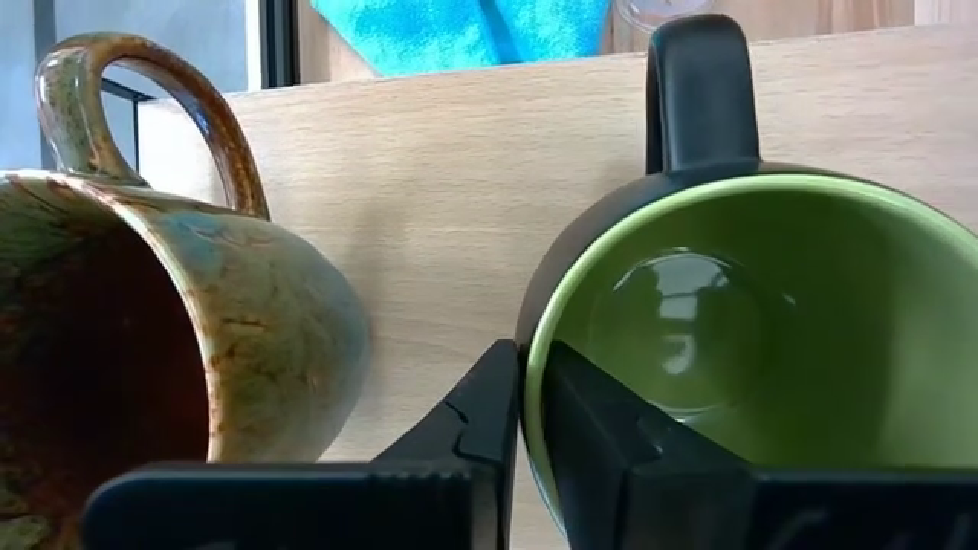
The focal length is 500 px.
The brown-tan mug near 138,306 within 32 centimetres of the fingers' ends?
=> yes
